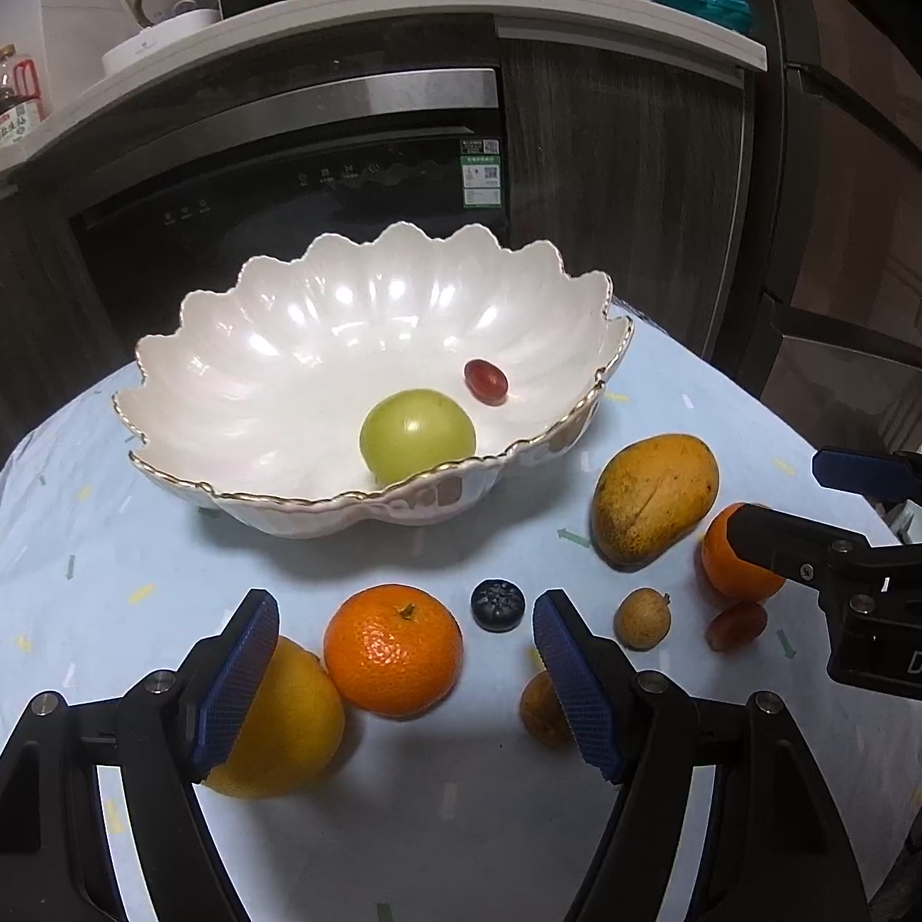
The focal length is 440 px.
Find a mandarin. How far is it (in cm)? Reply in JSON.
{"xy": [393, 642], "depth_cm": 13.0}
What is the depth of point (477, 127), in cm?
35.3
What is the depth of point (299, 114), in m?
0.343
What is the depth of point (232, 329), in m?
0.285
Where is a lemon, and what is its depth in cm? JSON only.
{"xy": [290, 734], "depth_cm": 10.7}
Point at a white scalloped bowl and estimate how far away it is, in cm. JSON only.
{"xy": [251, 405], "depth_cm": 27.0}
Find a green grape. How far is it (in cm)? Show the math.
Position in the image: (416, 430)
Endpoints: (360, 450), (465, 413)
Size in pixels = √((465 - 360)² + (450 - 413)²) = 111 px
Physical size ≈ 4.6 cm
Distance from the camera = focal length · physical size / size in pixels = 440 · 4.6 / 111 = 18.2 cm
